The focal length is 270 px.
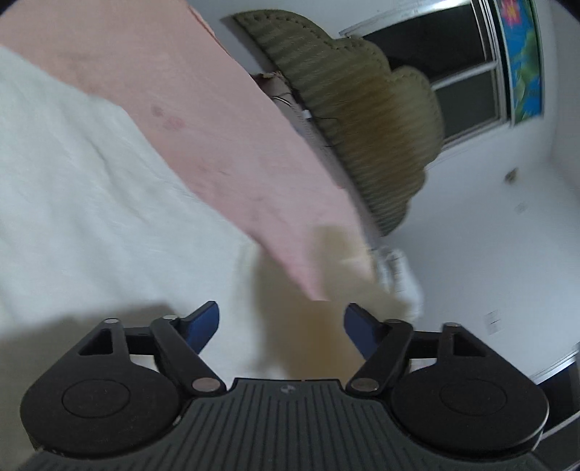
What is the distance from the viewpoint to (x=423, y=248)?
251.1 cm

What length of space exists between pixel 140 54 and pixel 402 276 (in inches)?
54.90

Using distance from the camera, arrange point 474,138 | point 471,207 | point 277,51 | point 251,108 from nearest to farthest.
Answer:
point 251,108 < point 277,51 < point 474,138 < point 471,207

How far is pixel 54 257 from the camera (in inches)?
4.25

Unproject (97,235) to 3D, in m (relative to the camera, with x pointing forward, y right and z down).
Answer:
(0.139, -0.116, -0.005)

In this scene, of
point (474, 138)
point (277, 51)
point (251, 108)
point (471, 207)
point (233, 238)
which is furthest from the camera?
point (471, 207)

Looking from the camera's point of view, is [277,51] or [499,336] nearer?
[277,51]

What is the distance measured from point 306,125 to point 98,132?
1.42 meters

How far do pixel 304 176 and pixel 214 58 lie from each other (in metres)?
0.37

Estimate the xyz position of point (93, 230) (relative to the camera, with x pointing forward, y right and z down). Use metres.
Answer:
(0.137, -0.118, -0.008)

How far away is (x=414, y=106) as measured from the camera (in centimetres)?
159.7

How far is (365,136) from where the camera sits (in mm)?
1783

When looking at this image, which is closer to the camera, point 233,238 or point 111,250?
point 111,250

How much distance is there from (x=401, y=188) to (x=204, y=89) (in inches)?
88.88

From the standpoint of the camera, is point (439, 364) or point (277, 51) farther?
point (277, 51)

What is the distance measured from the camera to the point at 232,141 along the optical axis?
0.39 metres

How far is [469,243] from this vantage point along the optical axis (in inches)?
88.38

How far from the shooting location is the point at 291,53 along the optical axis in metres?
1.24

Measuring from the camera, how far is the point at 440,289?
2.25 meters

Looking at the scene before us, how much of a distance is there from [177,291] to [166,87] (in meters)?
0.26

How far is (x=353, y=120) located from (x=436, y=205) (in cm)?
145.6

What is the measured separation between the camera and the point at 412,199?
243.8 cm

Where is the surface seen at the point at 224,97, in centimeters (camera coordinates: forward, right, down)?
(42.7, -10.9, -26.1)
